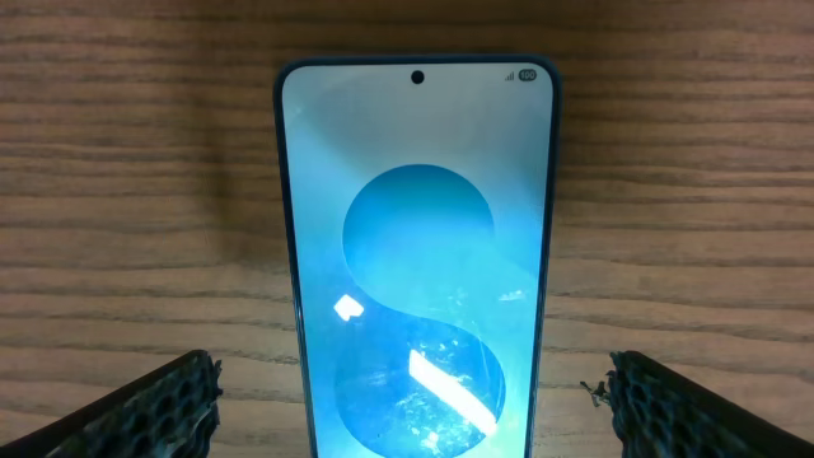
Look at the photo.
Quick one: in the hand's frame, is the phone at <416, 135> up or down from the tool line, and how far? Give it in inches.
1.8 up
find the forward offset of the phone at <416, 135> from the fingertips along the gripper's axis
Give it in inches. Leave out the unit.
1.5
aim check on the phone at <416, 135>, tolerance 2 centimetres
no
